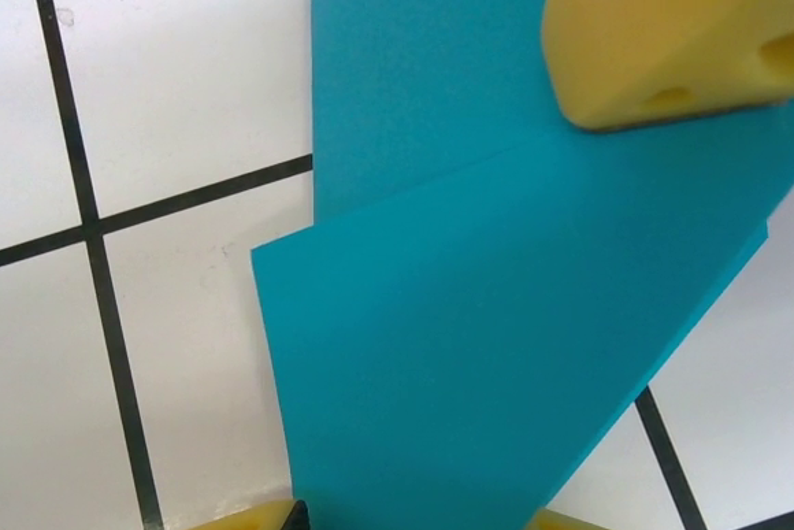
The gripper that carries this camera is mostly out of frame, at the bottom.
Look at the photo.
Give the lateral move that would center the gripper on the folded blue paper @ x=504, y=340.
right by 0.6in
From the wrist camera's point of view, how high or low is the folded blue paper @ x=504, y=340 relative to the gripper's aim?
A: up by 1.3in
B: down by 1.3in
A
